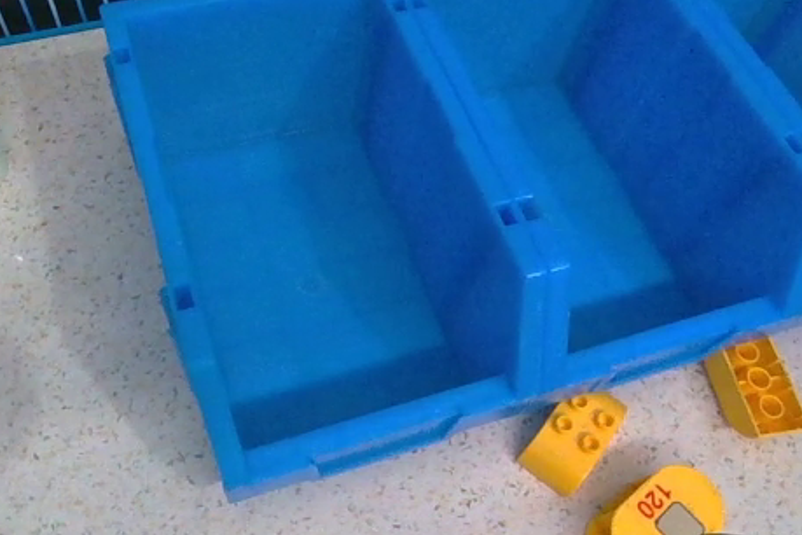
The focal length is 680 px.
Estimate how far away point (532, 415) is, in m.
0.374
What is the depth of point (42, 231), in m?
0.407
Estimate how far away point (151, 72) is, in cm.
36.8
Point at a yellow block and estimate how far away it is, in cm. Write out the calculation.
Position in the image: (752, 382)
Opposite edges: (721, 409), (788, 379)
Span in pixels = √((788 − 721)² + (409 − 379)²) = 73 px
Physical span ≈ 3.9 cm
Distance from the camera = focal length × physical span ÷ span in pixels = 680 × 3.9 ÷ 73 = 36.3 cm
